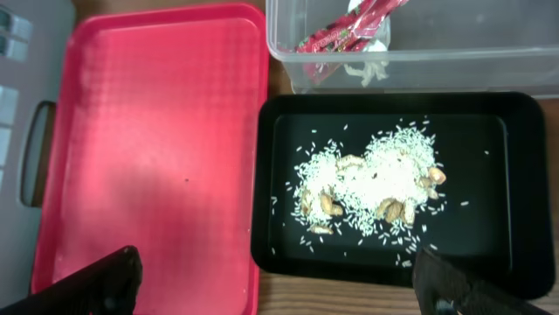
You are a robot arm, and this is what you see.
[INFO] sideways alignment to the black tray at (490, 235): 0.216 meters to the right.
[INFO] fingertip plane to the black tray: 0.155 meters.
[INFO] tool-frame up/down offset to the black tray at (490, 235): 0.120 meters down.
